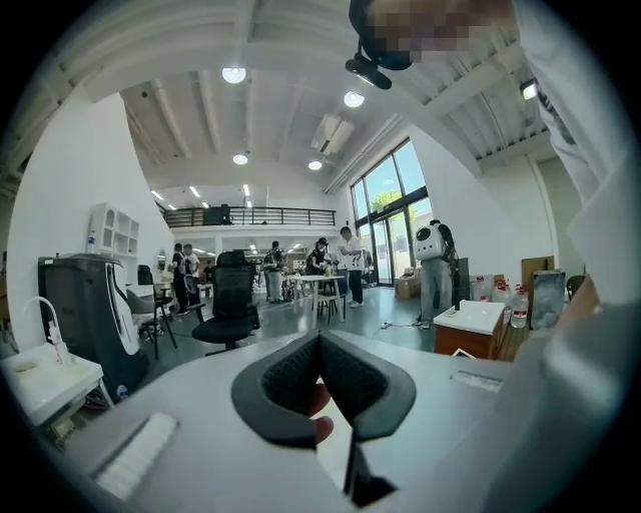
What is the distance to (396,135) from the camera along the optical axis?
11.268ft

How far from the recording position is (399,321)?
1959mm

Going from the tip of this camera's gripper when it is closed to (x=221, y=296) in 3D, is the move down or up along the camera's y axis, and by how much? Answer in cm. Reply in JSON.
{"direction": "down", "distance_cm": 37.3}

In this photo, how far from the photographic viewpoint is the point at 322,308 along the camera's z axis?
8.816ft

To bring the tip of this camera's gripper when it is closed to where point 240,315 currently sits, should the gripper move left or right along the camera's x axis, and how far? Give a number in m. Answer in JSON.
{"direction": "left", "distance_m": 0.813}

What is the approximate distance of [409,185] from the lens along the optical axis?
3762 millimetres

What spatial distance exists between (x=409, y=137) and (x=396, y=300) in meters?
4.606

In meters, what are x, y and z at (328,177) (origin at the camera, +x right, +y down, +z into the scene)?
(0.418, -3.899, 7.066)

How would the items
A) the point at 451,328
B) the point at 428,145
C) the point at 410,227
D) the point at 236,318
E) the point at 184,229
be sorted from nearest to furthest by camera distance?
1. the point at 451,328
2. the point at 236,318
3. the point at 428,145
4. the point at 410,227
5. the point at 184,229

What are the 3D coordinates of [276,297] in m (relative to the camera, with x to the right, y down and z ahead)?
(-1.132, 1.104, 3.842)

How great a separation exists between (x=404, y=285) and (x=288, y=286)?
3.266 m

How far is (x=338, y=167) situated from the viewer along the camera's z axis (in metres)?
5.930

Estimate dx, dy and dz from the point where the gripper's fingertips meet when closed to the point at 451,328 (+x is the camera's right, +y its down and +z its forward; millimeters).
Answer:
(858, 426, 640)

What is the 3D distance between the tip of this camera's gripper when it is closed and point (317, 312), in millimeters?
2916

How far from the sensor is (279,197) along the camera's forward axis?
627.9 cm

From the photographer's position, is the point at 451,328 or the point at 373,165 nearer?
the point at 451,328

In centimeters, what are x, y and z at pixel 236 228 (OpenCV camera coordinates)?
(-318.3, -102.5, 534.4)

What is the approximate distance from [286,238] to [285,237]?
8.0 centimetres

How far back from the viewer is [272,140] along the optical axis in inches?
192.18

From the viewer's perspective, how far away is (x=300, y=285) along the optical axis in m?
4.537

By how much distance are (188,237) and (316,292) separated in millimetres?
5539

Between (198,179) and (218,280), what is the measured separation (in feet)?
20.204

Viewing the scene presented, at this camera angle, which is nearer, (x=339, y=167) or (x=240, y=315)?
(x=240, y=315)

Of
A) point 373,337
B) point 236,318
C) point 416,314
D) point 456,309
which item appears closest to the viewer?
point 456,309

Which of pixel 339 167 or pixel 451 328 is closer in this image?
pixel 451 328

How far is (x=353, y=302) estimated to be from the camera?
3.208 metres

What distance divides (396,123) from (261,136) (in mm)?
4596
